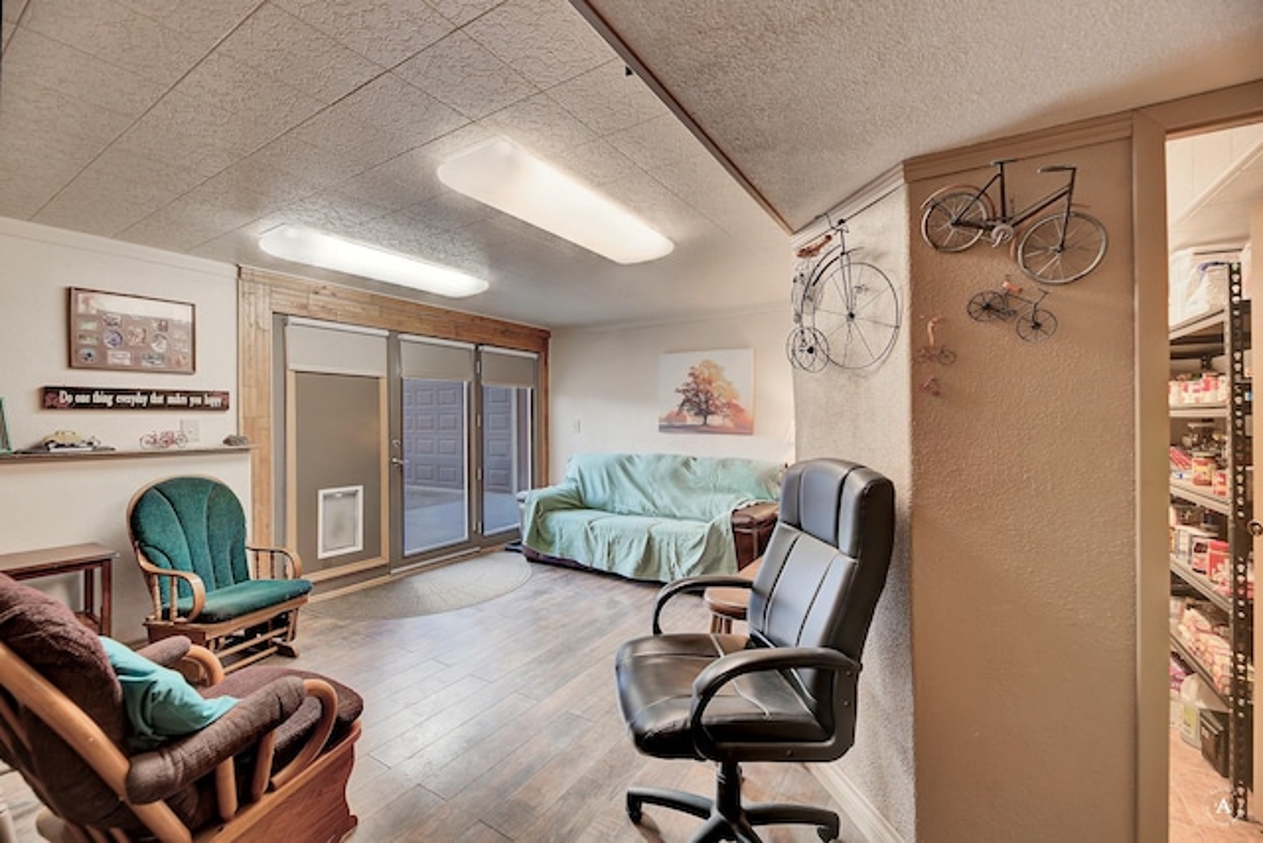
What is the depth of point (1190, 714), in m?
1.932
